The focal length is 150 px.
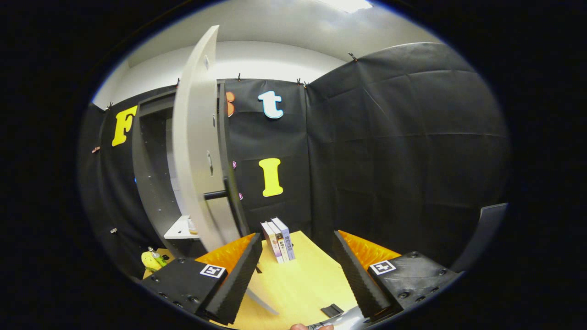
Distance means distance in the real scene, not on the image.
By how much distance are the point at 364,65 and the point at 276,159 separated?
3.039ft

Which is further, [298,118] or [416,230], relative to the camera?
[298,118]

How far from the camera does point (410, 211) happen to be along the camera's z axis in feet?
1.83

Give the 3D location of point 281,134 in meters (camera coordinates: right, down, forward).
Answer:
(-0.105, -0.303, 1.056)

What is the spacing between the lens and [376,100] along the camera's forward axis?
2.019 ft

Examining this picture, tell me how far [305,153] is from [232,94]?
75.8 centimetres

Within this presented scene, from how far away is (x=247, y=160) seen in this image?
0.97 m

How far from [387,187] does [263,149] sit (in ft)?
2.69

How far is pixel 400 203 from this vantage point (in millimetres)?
608

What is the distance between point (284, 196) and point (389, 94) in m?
1.01

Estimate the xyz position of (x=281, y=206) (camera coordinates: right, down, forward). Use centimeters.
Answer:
(-10.7, 29.9, 108.8)

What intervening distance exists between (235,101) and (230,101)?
0.120 ft

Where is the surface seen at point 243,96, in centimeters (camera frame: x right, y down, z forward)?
(-37.3, -61.2, 89.9)

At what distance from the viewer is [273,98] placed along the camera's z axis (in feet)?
3.26

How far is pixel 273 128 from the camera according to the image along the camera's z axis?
40.36 inches

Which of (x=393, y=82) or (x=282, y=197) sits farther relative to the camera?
(x=282, y=197)

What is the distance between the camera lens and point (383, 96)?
22.56 inches

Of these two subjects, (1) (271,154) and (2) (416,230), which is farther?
(1) (271,154)

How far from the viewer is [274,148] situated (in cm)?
104.0

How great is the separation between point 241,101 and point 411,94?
1.03 meters

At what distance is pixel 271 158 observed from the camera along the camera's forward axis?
1.04 meters
